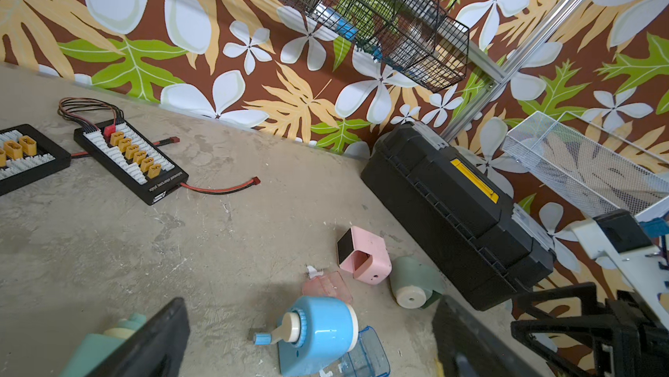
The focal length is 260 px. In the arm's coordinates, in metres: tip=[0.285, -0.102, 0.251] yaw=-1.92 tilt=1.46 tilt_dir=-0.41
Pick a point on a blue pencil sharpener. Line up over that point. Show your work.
Blue pencil sharpener: at (314, 337)
Spot straight below the gripper: below the picture
Error right in the picture ≈ 0.092 m
Error up in the picture ≈ 0.076 m
Picture right, in the arm's axes = (cos(yaw), sin(yaw)) = (cos(-1.92), sin(-1.92)) = (-0.342, -0.940)
Picture up, in the arm's axes = (-sin(yaw), cos(yaw)) = (0.940, -0.342)
Move = error right × picture right + error up × picture up = 0.092 × (-0.342, -0.940) + 0.076 × (0.940, -0.342) = (0.040, -0.112) m
New position = tip + move = (0.285, -0.102) + (0.040, -0.112) = (0.325, -0.214) m
Length of the move = √(0.040² + (-0.112)²) = 0.119 m
Lined up before moving (within 0.02 m)? 0.119 ≥ 0.02, so no
